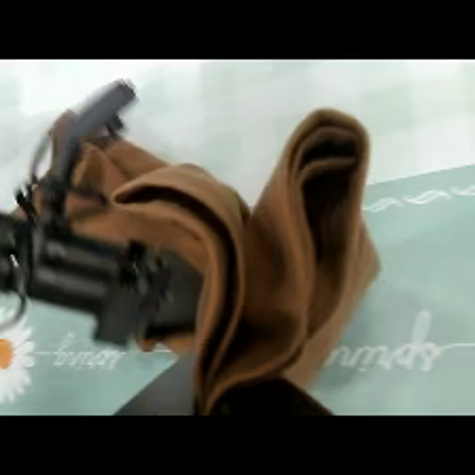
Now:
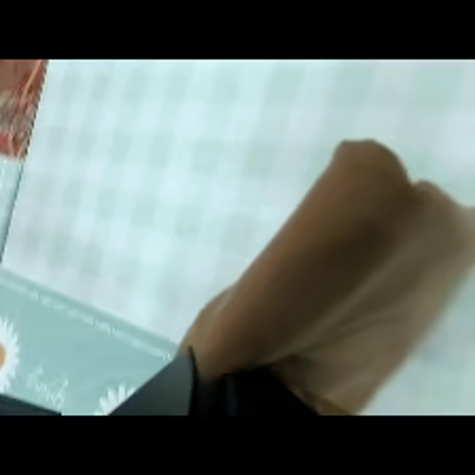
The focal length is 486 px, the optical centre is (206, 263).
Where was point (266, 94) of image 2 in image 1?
out of view
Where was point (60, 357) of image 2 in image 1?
out of view
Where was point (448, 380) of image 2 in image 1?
[232, 147]
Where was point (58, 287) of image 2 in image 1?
out of view
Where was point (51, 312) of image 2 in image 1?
out of view
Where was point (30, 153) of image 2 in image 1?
out of view
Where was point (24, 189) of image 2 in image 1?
out of view
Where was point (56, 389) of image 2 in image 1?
out of view
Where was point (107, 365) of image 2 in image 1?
out of view
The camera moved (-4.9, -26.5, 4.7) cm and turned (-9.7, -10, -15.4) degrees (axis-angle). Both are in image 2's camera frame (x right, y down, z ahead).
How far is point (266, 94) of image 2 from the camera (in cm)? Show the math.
Match in image 1: out of view, so can't triangulate
Estimated depth ≈ 52.2 cm
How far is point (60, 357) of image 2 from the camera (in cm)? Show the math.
Match in image 1: out of view, so can't triangulate
Estimated depth ≈ 69.7 cm
